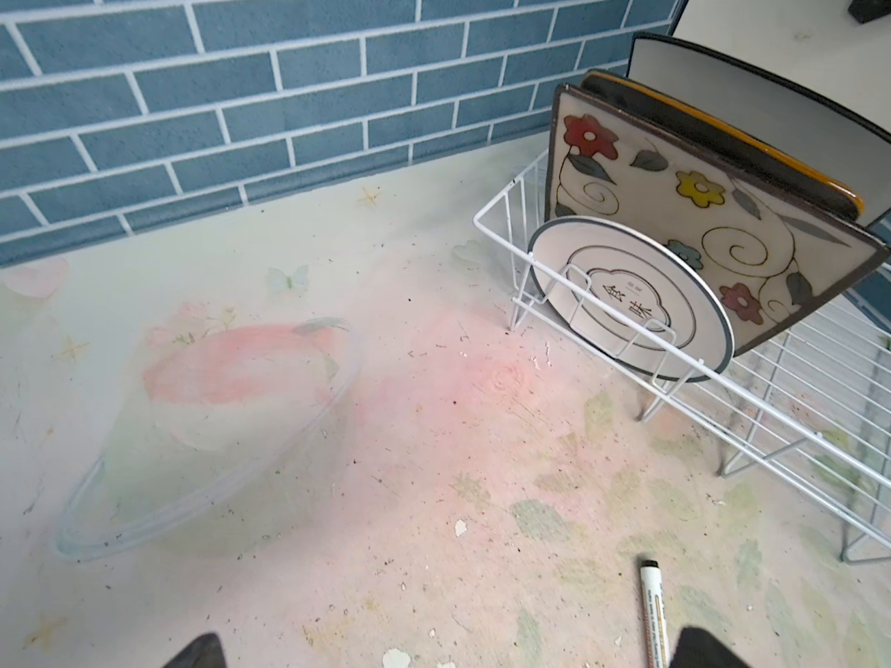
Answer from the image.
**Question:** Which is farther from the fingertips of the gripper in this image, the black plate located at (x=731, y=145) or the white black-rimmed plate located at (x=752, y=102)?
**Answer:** white black-rimmed plate

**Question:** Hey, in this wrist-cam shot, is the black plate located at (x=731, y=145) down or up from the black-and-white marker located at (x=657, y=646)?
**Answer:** up

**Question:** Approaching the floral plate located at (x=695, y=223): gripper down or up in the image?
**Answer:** up

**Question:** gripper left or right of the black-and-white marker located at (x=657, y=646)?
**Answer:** left

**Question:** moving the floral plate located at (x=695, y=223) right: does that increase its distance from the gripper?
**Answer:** yes

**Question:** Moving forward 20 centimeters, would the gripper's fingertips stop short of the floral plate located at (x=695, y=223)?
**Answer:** yes

